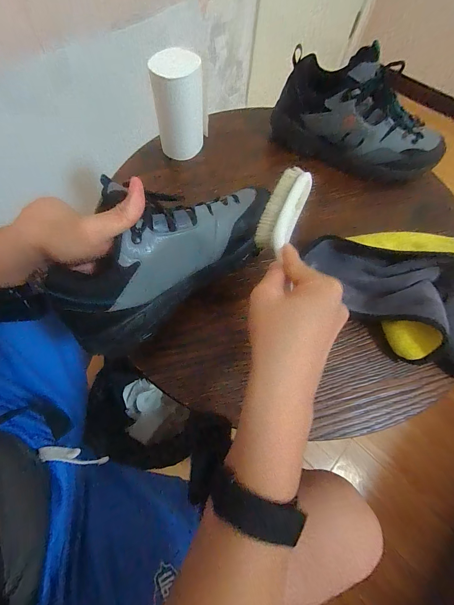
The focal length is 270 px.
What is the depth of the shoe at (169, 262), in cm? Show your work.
Opposite edges: (75, 338), (264, 188)
Real size across the view ≈ 24.4 cm
Size in the image = sqrt((264 - 75)^2 + (338 - 188)^2) = 241 px
Distance = focal length * real size / size in the image = 270 * 24.4 / 241 = 27.3 cm
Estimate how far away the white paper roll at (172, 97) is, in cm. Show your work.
Opposite edges: (171, 47), (191, 159)
Real size across the view ≈ 18.2 cm
Size in the image = sqrt((191 - 171)^2 + (159 - 47)^2) = 114 px
Distance = focal length * real size / size in the image = 270 * 18.2 / 114 = 43.1 cm
